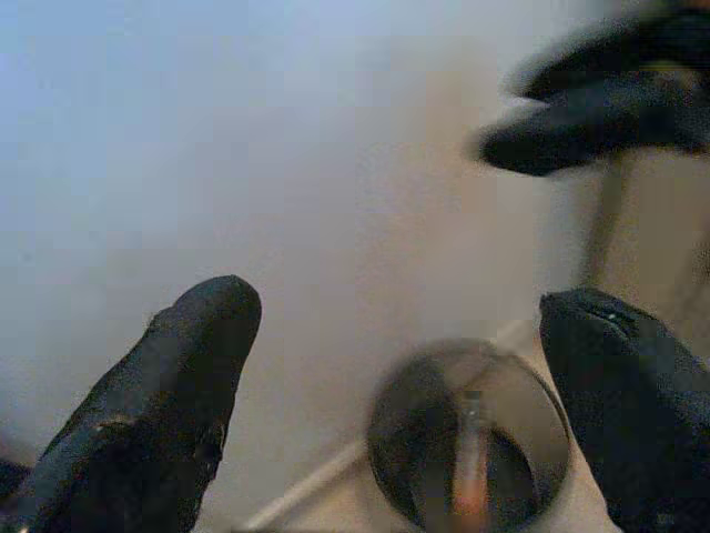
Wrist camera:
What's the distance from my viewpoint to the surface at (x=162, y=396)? 2.5in
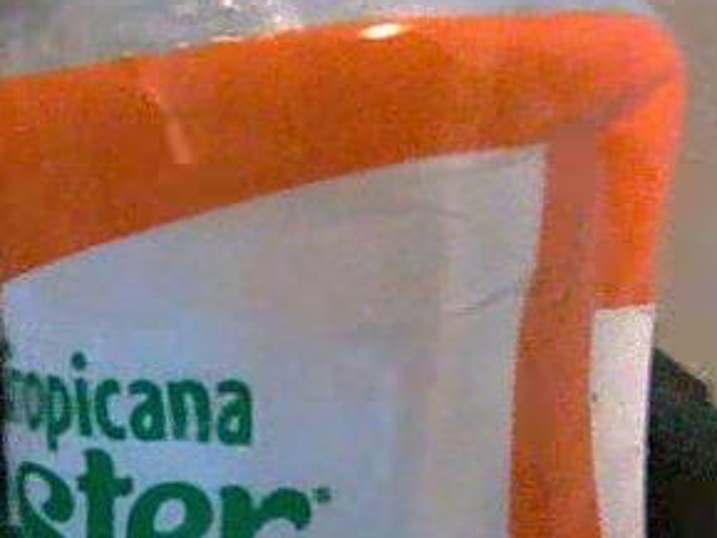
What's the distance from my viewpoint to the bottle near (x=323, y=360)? 2.4in
